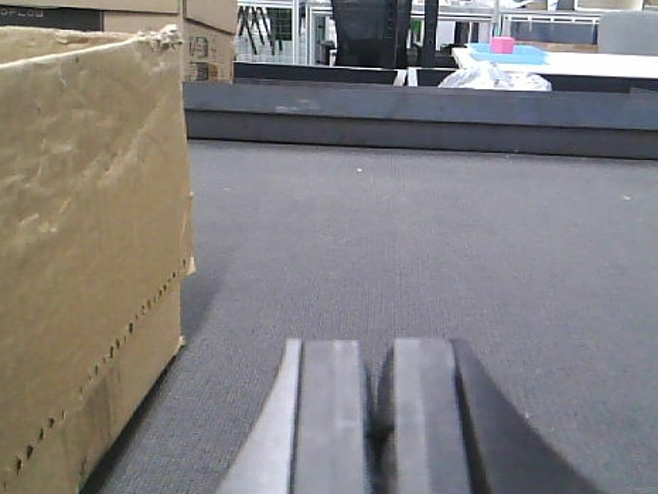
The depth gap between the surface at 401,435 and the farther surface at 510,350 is 36.8 cm.
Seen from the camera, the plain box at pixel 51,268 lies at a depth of 26.5 cm.
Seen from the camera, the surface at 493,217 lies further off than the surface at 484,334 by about 22.0 cm.
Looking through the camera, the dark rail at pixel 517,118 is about 94.7 cm away.
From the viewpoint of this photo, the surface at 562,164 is 90.4 cm away.
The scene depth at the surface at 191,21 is 101.3 cm.
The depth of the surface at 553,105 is 93.7 cm.
